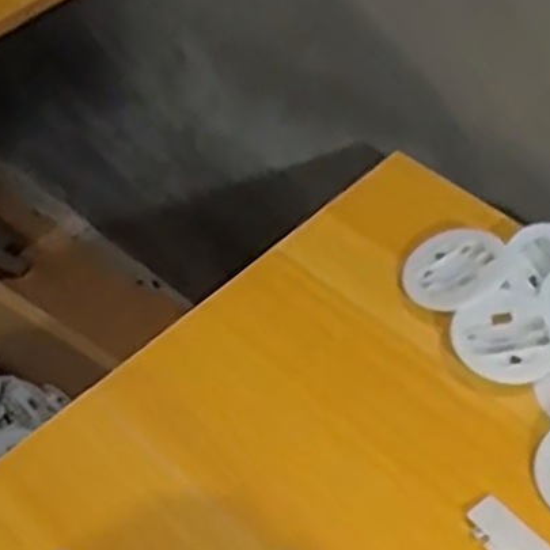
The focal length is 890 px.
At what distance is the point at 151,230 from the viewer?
3.990 feet

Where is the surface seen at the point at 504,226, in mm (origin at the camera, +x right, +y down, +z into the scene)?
(167, -35, 656)

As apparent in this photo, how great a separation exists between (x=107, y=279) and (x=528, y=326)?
805 millimetres

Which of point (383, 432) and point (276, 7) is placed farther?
point (276, 7)

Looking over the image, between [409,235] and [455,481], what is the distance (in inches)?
7.49

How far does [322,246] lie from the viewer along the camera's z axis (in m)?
0.617

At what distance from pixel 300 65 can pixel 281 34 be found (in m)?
0.034

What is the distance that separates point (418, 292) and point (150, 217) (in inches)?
26.54

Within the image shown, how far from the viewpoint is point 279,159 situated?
0.957m

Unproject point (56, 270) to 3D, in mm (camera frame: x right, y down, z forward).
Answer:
(-307, -5, 1249)

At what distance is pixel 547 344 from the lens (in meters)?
0.548

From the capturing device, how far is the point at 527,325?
0.557 meters

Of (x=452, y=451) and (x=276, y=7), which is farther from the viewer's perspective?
(x=276, y=7)

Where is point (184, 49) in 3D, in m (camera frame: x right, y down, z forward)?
(-0.091, -0.223, 0.913)

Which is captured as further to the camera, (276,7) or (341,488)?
(276,7)

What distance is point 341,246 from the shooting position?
618 mm

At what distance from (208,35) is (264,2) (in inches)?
2.91

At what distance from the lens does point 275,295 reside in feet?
1.903

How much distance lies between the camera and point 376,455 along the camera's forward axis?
0.512m

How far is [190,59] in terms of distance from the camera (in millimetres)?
922

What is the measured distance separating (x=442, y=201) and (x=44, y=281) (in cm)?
74.1
